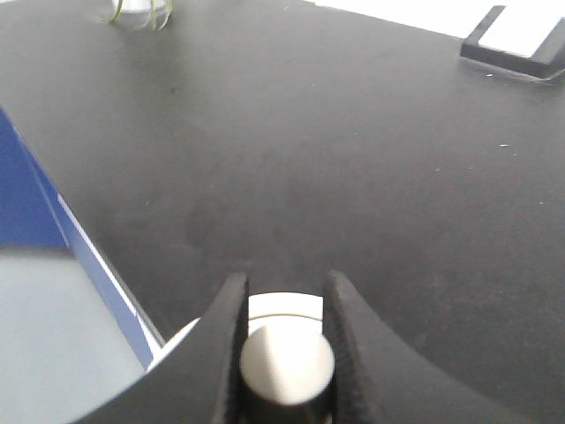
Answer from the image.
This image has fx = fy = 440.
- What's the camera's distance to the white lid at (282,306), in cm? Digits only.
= 21.3
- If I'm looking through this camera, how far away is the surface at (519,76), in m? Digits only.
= 0.685
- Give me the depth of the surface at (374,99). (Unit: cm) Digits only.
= 64.7
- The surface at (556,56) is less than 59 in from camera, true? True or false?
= true
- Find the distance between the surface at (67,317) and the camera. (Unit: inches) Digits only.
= 48.9
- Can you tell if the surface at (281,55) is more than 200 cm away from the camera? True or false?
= false
